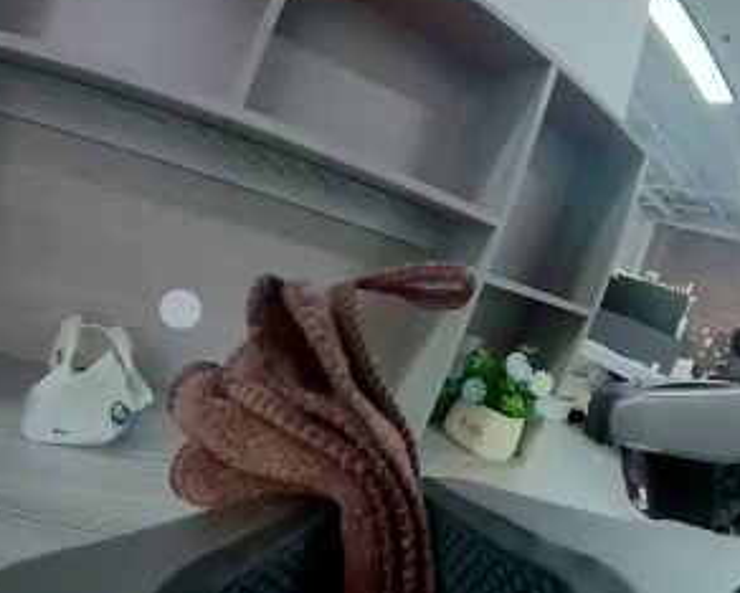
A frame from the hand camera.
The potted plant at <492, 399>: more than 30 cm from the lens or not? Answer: Yes
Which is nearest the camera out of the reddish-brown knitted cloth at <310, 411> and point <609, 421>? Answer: reddish-brown knitted cloth at <310, 411>
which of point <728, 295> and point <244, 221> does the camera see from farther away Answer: point <728, 295>
